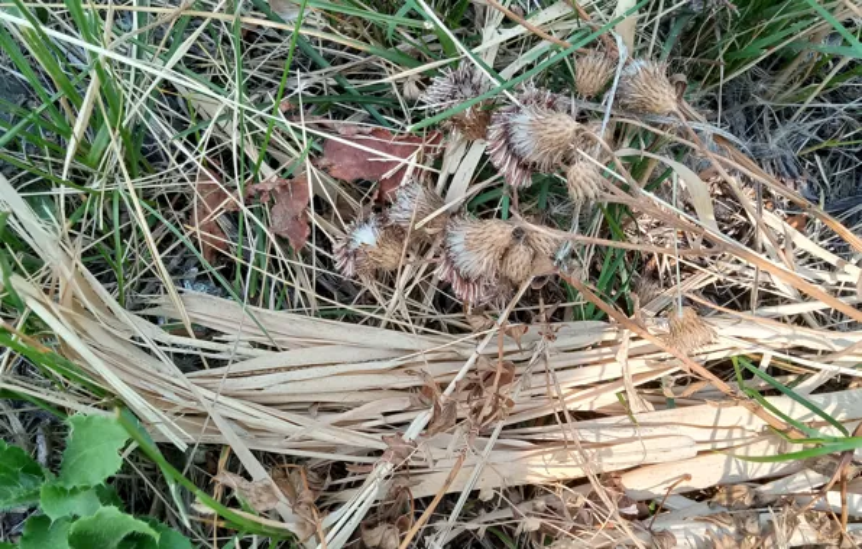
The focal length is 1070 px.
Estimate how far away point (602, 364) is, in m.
0.43
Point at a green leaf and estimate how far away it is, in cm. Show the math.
Pixel: (91, 451)
Edge pixels: (73, 486), (110, 418)
Apparent size = √((110 - 73)² + (486 - 418)²) = 77 px
Real size ≈ 2.8 cm
Depth = focal length × real size / apparent size = 1070 × 2.8 / 77 = 38.9 cm
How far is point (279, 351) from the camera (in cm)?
43.5
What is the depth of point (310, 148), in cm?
44.0
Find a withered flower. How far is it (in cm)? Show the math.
Pixel: (532, 136)
Edge pixels: (498, 169), (569, 101)
Apparent size = √((569 - 498)² + (169 - 101)²) = 98 px
Real size ≈ 3.5 cm
Depth = focal length × real size / apparent size = 1070 × 3.5 / 98 = 38.2 cm
